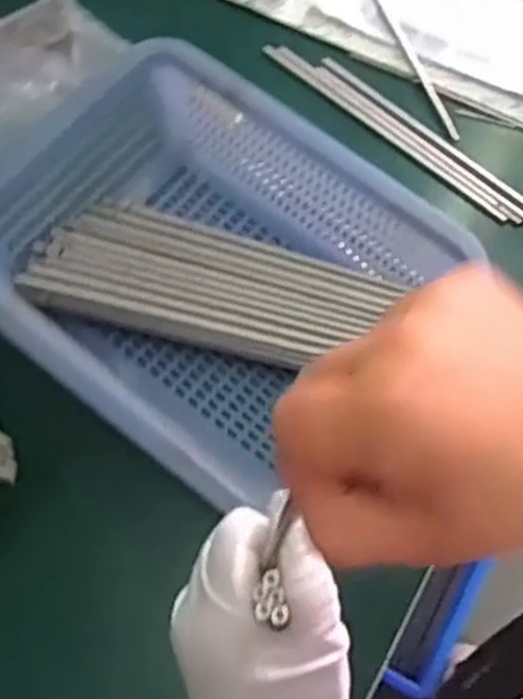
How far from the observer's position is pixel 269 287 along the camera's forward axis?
0.57 metres

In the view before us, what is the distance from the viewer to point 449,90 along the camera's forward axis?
2.150 ft

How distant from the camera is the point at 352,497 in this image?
0.23 m

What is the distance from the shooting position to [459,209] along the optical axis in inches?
24.69

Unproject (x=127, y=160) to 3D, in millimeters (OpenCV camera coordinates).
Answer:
(-98, -143, 629)

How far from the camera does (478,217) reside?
621 millimetres

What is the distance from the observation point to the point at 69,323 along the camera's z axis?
0.61 meters

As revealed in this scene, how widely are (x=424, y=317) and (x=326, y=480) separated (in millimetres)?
53

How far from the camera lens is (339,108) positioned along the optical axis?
666 mm

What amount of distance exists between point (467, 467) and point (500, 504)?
0.01 m

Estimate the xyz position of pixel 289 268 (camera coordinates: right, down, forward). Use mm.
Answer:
(21, -58, 578)

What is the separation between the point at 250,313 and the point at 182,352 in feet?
0.21

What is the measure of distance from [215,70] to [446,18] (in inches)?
9.13

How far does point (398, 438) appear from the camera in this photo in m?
0.22

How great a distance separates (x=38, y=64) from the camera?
676 millimetres

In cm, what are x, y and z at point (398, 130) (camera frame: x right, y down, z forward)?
(11.1, -17.6, 64.7)

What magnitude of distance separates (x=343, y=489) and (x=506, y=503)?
0.04 m
